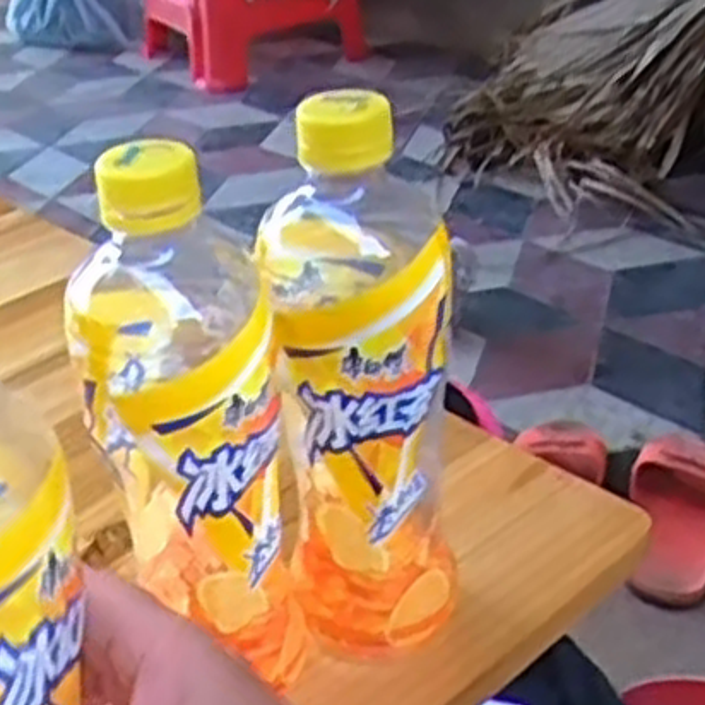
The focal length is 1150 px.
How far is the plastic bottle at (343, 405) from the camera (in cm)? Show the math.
Endpoints: (332, 91), (407, 648)
Actual size ≈ 20.2 cm
Apparent size = √((407 − 332)² + (648 − 91)²) = 562 px
Distance = focal length × actual size / apparent size = 1150 × 20.2 / 562 = 41.3 cm
